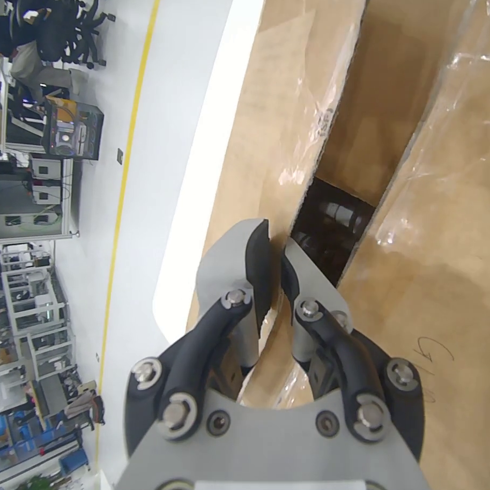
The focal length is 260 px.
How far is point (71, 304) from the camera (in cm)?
352.7
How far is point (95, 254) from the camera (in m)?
2.658
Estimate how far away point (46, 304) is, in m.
3.533
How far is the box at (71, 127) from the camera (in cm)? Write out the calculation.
Physical size ≈ 49.2 cm
Edge pixels: (68, 157), (75, 101)
Size in the image = sqrt((75 - 68)^2 + (157 - 101)^2) = 56 px
Distance from the camera = focal length * physical size / size in the image = 260 * 49.2 / 56 = 228.4 cm
